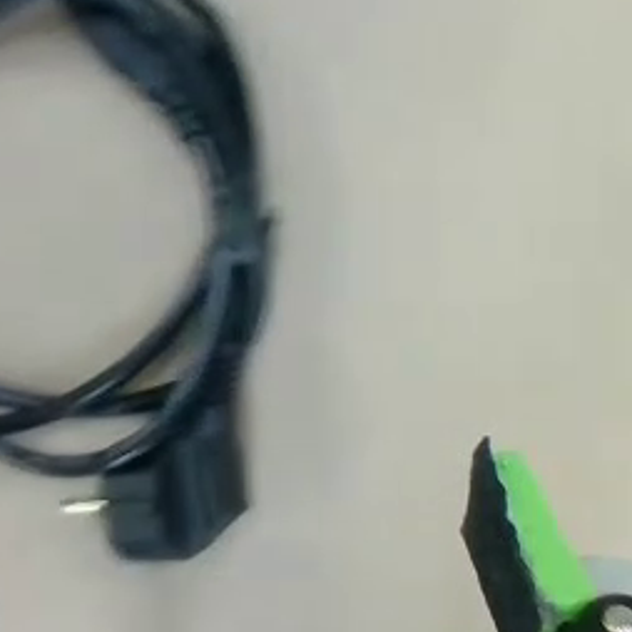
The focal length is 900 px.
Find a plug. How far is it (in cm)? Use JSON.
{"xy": [175, 498], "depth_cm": 24.7}
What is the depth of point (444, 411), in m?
0.27
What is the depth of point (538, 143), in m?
0.26
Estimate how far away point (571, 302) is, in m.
0.26
